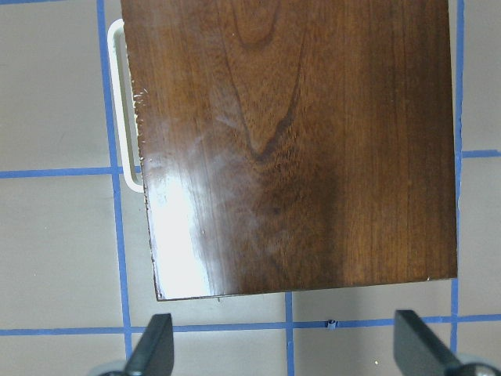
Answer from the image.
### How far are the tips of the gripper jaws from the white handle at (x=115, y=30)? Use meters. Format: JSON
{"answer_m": 0.311}

